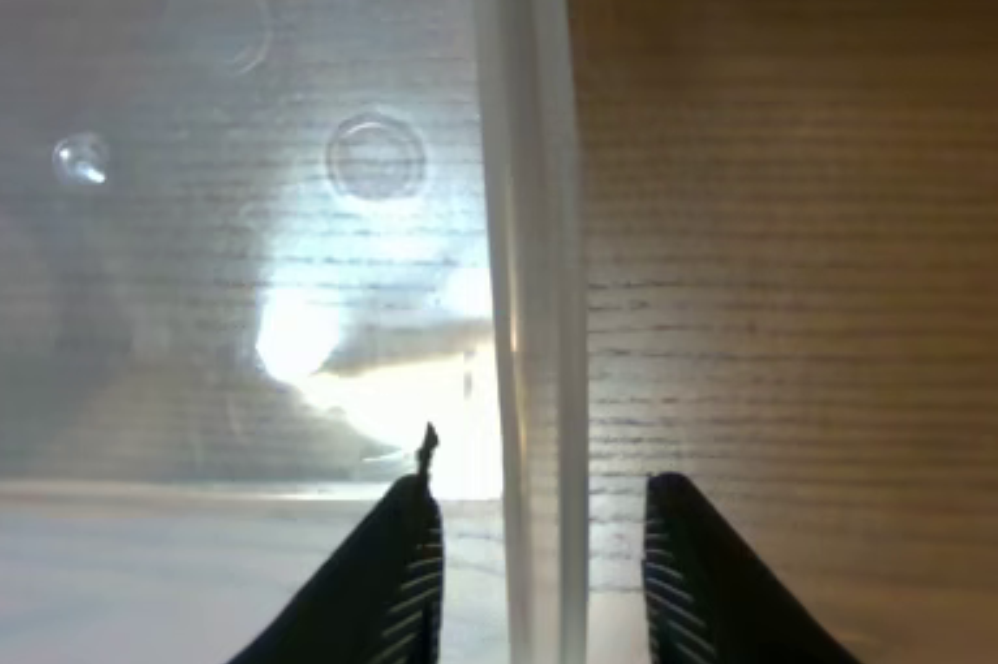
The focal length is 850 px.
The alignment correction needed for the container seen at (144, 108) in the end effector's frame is 3 inches to the left and 1 inch up.
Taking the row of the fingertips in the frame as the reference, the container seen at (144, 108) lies above it.
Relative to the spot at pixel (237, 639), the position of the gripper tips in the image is higher.
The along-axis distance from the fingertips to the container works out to 4 inches.
